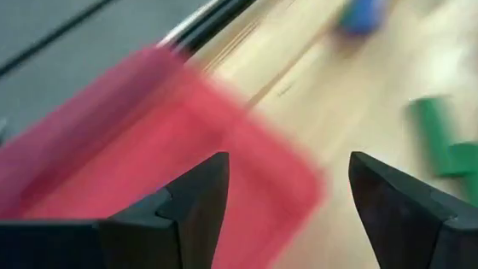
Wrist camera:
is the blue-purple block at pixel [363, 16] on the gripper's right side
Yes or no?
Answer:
Yes
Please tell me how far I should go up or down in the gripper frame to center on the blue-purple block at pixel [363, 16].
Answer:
5.6 cm up
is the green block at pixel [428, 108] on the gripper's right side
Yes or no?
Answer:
Yes
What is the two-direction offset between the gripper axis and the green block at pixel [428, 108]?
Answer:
13.9 cm right; 2.3 cm down
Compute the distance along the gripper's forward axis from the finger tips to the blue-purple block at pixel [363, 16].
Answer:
19.1 cm
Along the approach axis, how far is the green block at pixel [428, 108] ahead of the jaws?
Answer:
14.7 cm
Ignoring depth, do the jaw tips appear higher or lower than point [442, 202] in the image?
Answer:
Higher
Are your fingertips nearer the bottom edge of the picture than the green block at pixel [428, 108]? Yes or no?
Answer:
Yes
